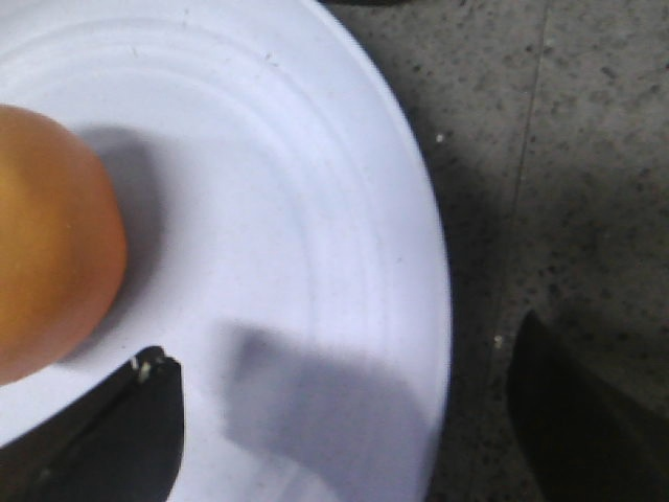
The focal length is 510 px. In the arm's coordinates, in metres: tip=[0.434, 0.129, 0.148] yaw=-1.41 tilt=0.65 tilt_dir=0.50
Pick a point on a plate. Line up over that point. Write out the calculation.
Plate: pixel (252, 138)
Going straight down, the gripper lands at: (357, 379)
Offset right in the image ≈ -0.032 m
Offset up in the image ≈ 0.071 m
Image right, in the arm's axes = (cos(yaw), sin(yaw)) = (cos(-1.41), sin(-1.41)) = (0.160, -0.987)
Image up, in the arm's axes = (-sin(yaw), cos(yaw)) = (0.987, 0.160)
Move = offset right × image right + offset up × image up = -0.032 × (0.160, -0.987) + 0.071 × (0.987, 0.160) = (0.065, 0.043) m
Target = tip + move = (0.434, 0.129) + (0.065, 0.043) = (0.499, 0.172) m
Distance to move = √(0.065² + 0.043²) = 0.078 m
Lined up before the move (within 0.02 m)? 0.078 ≥ 0.02, so no
